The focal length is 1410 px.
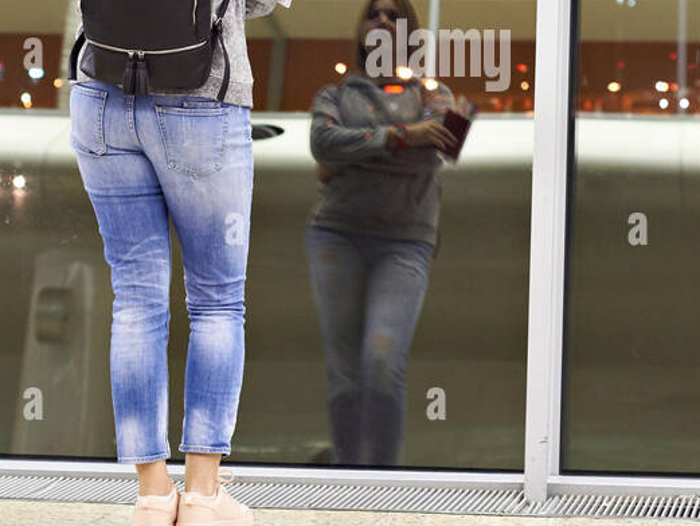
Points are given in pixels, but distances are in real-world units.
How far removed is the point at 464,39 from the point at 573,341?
101 cm

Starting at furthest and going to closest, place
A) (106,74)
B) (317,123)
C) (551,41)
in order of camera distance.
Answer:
(317,123) > (551,41) > (106,74)

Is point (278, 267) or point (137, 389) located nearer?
point (137, 389)

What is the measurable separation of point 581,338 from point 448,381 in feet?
1.81

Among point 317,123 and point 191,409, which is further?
point 317,123

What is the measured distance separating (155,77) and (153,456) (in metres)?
0.71

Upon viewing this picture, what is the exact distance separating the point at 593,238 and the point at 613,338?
270mm

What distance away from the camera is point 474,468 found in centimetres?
355

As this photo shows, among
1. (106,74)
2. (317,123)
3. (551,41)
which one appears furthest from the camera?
(317,123)

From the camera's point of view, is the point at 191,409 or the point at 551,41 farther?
the point at 551,41

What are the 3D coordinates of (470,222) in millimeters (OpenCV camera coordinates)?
(337, -112, 3931)

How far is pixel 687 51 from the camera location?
3.86 meters

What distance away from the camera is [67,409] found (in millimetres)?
4918

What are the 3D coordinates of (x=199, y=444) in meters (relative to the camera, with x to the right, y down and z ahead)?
(-0.28, 0.34, 2.73)

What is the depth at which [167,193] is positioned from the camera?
2681 millimetres

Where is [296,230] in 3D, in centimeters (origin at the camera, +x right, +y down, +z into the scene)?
(-16, -10, 418)

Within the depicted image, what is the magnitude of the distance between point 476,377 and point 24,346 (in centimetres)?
161

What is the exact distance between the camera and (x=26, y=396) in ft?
16.2

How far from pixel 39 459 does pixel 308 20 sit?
150 cm

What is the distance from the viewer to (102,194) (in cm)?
268

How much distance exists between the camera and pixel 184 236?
2.70m

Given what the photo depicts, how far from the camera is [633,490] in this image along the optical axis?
131 inches

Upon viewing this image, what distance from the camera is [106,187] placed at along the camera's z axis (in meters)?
2.67
